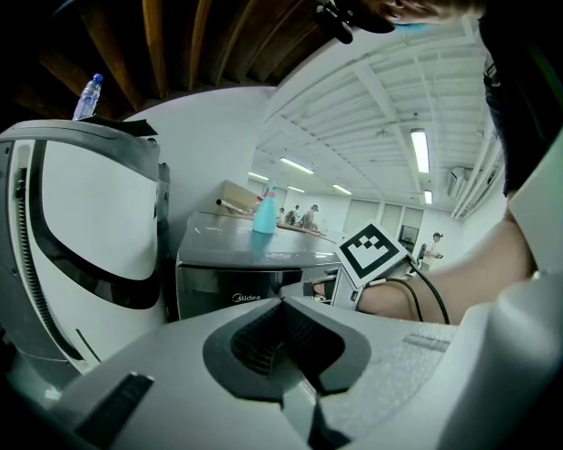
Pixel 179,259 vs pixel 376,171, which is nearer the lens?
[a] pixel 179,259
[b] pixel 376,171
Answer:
a
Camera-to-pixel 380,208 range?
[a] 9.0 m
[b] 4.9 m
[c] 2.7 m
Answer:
b
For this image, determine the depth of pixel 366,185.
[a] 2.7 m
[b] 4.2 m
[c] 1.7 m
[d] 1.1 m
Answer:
b
